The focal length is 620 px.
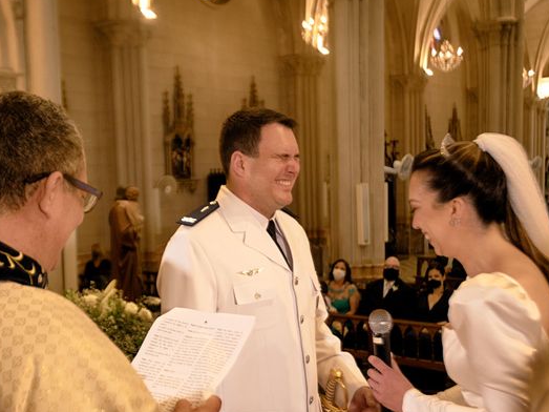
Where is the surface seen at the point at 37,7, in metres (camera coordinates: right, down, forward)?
(-2.50, -2.08, 6.58)

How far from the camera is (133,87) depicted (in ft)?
41.5

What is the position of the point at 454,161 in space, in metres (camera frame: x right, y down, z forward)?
(0.55, -0.14, 1.94)

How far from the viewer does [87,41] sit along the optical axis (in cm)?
1276

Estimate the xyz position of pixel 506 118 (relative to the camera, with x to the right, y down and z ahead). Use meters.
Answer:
(5.16, -1.95, 14.08)

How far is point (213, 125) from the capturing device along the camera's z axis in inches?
595

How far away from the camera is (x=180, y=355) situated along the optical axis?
156cm

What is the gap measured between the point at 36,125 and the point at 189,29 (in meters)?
13.9

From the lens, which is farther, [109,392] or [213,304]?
[213,304]

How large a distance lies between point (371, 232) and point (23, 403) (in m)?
8.65

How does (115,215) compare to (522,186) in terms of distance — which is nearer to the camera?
(522,186)

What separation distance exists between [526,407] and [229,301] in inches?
45.5

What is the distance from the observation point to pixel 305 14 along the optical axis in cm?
1634

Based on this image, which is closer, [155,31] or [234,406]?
[234,406]

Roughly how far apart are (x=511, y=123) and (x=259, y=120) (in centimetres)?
1266

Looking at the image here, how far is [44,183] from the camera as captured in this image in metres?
1.26

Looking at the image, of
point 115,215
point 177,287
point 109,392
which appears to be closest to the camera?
point 109,392

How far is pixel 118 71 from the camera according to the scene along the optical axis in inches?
499

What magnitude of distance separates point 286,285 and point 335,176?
7.11m

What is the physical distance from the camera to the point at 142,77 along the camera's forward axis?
12672mm

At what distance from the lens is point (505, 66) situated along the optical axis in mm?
14222

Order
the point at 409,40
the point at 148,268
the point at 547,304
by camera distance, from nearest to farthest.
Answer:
the point at 547,304
the point at 148,268
the point at 409,40

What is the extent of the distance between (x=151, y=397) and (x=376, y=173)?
27.9 ft
